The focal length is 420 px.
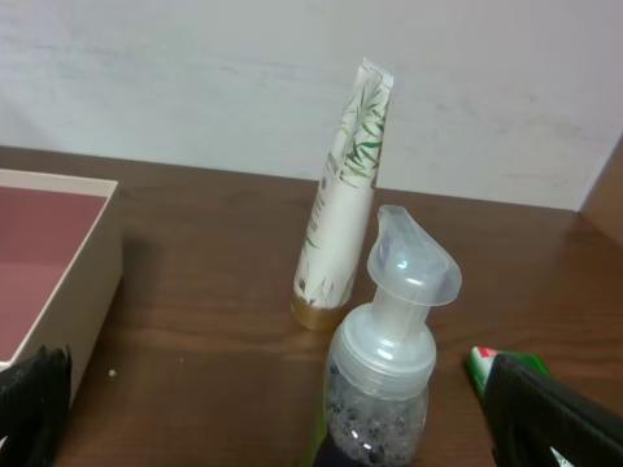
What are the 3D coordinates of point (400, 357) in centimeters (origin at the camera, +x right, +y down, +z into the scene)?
(3.4, 4.9, 16.9)

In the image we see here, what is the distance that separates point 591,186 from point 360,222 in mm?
560

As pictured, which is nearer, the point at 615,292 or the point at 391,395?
the point at 391,395

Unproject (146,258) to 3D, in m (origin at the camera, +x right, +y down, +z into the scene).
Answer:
(-0.160, 0.024, 0.394)

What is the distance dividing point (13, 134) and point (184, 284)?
0.385m

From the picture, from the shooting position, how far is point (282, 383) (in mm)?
303

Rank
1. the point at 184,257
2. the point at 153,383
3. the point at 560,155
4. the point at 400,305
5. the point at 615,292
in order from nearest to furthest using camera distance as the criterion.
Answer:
the point at 400,305 < the point at 153,383 < the point at 184,257 < the point at 615,292 < the point at 560,155

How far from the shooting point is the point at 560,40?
0.571m

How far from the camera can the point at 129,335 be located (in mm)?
311

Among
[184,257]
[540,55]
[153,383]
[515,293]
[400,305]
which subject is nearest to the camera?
[400,305]

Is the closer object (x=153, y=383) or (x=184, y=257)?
(x=153, y=383)

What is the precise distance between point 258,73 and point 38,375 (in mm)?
518

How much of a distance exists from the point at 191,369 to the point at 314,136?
0.391 metres

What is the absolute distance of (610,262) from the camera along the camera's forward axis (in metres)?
0.572

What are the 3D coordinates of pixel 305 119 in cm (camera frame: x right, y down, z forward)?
(-0.9, -15.6, 58.0)

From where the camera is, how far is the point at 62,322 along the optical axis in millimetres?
222

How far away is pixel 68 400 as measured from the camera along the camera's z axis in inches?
3.59

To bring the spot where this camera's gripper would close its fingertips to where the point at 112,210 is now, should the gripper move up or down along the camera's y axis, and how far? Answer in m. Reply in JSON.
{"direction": "up", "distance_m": 0.052}

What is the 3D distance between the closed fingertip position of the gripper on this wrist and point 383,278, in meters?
0.075

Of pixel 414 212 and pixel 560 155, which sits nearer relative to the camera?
pixel 414 212

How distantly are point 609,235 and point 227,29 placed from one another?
0.609 meters

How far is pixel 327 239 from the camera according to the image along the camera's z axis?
31.3 centimetres

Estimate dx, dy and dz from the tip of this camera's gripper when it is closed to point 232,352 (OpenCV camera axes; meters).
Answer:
(-0.052, 0.056, 0.223)

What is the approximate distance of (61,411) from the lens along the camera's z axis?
0.088 meters

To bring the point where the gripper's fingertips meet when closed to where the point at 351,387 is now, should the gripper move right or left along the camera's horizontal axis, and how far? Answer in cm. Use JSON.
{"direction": "right", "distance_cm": 2.4}

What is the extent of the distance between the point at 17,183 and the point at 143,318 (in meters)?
0.145

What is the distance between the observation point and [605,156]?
666 millimetres
